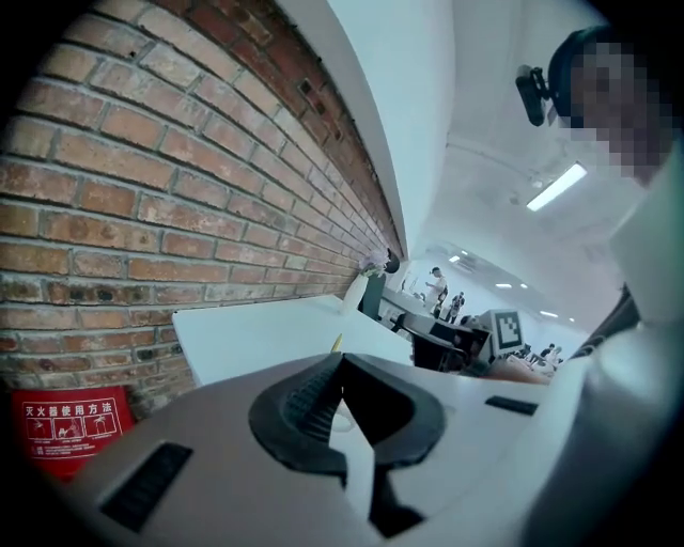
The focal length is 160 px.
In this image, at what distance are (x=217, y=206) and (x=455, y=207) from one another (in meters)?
3.815

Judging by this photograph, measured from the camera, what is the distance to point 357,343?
0.581 meters

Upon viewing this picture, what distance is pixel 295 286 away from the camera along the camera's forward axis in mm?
664

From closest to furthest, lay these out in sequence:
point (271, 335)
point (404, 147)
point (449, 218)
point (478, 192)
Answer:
point (271, 335), point (404, 147), point (478, 192), point (449, 218)

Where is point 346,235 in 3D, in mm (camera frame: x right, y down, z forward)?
(24, -201, 836)

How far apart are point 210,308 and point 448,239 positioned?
3.691m

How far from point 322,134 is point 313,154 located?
0.073m

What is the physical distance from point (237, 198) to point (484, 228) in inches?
152.08

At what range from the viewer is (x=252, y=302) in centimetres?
49.6

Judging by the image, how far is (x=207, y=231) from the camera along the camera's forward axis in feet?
0.955

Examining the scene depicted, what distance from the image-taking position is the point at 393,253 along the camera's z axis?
1.272 m

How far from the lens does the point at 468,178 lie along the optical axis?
216.8cm

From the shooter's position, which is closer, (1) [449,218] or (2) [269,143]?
(2) [269,143]

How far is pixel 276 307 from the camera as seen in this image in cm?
55.3

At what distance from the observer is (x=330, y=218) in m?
0.655

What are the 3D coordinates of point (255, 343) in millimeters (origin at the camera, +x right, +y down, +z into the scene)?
(-211, 171, 350)

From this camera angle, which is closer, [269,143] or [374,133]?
[269,143]

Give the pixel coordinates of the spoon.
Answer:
(336, 343)
